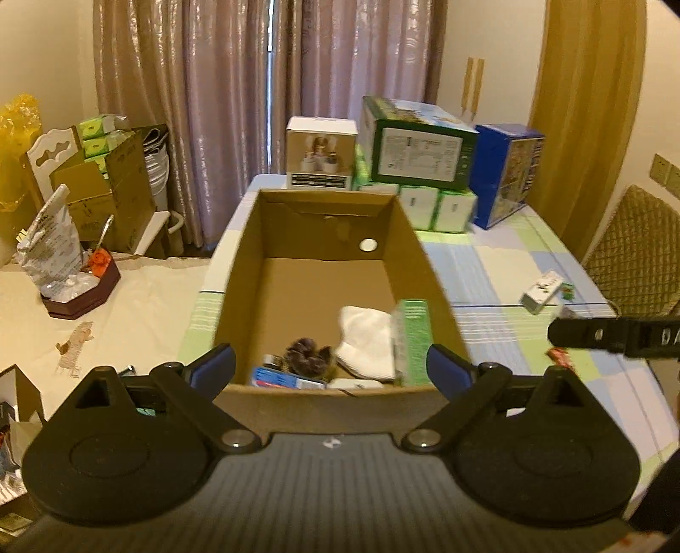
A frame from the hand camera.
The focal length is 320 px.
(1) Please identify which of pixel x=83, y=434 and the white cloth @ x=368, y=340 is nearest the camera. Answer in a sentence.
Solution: Between pixel x=83, y=434 and the white cloth @ x=368, y=340, the lens is nearest to pixel x=83, y=434.
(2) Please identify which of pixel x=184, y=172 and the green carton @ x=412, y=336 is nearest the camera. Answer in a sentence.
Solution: Between pixel x=184, y=172 and the green carton @ x=412, y=336, the lens is nearest to the green carton @ x=412, y=336.
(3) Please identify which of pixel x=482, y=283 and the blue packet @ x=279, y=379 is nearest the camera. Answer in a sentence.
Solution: Between pixel x=482, y=283 and the blue packet @ x=279, y=379, the lens is nearest to the blue packet @ x=279, y=379.
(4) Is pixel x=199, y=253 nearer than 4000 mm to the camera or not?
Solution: Yes
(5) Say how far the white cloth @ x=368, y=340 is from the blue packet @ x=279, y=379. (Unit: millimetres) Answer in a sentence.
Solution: The 3D distance between the white cloth @ x=368, y=340 and the blue packet @ x=279, y=379 comes to 115 mm.
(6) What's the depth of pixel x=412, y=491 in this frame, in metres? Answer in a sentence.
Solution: In this image, the depth of pixel x=412, y=491 is roughly 0.045 m.
